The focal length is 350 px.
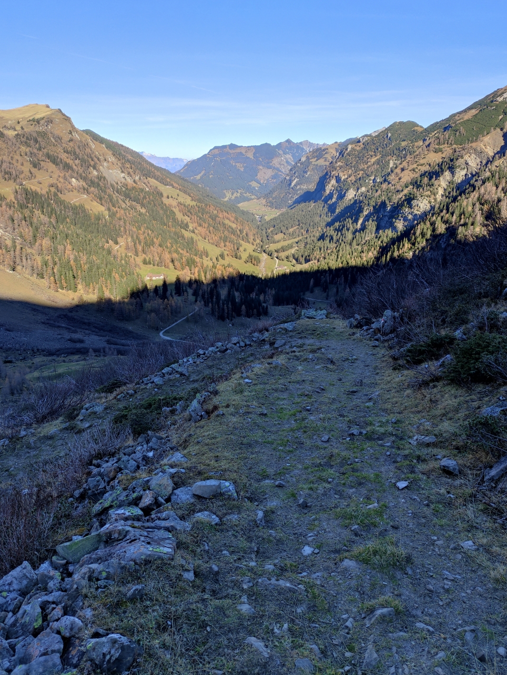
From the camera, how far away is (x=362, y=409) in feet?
38.4

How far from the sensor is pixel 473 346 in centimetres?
1080

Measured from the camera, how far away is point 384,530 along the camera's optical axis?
241 inches

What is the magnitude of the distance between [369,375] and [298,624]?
11.6m

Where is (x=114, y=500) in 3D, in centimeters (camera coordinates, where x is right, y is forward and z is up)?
(-282, 711, -331)

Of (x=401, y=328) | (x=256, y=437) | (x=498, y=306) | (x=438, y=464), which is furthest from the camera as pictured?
(x=401, y=328)

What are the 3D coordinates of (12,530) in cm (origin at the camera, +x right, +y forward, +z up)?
(-435, 634, -348)

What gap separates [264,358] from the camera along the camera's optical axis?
64.3 ft

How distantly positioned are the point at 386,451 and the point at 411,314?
542 inches

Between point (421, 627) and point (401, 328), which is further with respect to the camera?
point (401, 328)

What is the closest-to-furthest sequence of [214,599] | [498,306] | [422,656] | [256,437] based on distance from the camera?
[422,656], [214,599], [256,437], [498,306]

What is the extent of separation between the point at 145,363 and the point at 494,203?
79.3m

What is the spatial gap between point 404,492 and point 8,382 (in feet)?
191

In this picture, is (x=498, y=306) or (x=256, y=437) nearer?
(x=256, y=437)

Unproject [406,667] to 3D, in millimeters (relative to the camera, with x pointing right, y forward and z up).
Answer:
(1649, 3833, -3562)

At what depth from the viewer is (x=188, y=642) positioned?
404 cm

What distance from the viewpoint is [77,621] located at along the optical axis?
13.1 ft

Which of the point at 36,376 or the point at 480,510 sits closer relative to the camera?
the point at 480,510

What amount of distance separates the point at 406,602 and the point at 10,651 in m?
4.74

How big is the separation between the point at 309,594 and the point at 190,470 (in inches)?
158

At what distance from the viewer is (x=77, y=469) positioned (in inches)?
408

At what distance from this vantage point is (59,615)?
418cm

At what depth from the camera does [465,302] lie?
698 inches
